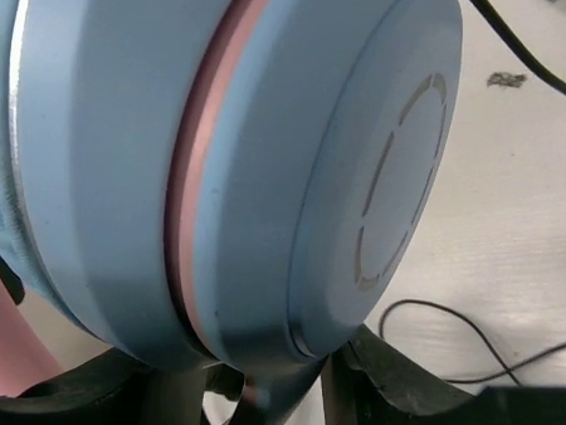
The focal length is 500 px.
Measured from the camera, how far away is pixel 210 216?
0.063 m

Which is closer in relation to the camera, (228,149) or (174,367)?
(228,149)

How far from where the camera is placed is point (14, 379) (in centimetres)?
18.9

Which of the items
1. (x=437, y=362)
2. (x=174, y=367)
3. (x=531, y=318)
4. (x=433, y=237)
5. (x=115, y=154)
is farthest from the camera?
(x=433, y=237)

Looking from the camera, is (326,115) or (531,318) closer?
(326,115)

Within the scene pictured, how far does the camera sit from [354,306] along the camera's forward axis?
0.326 ft

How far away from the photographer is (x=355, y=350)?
0.311ft

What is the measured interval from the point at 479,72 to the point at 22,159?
1.249 feet

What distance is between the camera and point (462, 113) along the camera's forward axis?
0.382 metres

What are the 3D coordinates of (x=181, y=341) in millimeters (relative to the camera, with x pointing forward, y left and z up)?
(77, 16, -20)

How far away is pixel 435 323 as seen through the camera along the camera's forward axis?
34.9 centimetres

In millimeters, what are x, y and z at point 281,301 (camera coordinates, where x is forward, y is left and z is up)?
(75, 0, -14)

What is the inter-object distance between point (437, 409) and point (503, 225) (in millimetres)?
298

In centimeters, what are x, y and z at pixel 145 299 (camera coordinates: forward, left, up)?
(6.9, 2.0, -1.2)

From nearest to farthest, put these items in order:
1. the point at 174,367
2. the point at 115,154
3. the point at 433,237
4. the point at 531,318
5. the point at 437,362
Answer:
1. the point at 115,154
2. the point at 174,367
3. the point at 531,318
4. the point at 437,362
5. the point at 433,237

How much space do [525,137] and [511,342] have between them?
0.138m

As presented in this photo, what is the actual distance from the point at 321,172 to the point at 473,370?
0.970 feet

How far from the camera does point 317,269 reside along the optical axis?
0.079 meters

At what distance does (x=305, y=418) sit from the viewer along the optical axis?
16.29 inches

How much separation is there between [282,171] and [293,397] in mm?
66

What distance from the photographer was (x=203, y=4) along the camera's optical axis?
0.196ft

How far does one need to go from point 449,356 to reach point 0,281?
0.275 meters
